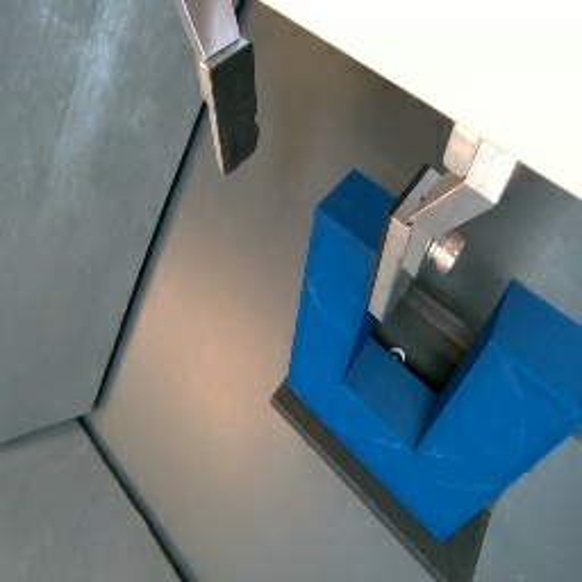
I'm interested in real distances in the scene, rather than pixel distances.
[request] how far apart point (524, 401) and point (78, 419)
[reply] 355 mm
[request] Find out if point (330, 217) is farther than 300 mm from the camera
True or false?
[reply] false
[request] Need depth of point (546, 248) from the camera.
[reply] 183 mm
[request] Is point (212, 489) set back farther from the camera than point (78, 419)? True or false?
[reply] false
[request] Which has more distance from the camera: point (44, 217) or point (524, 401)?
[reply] point (44, 217)
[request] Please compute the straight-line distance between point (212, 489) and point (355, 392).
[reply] 150 mm
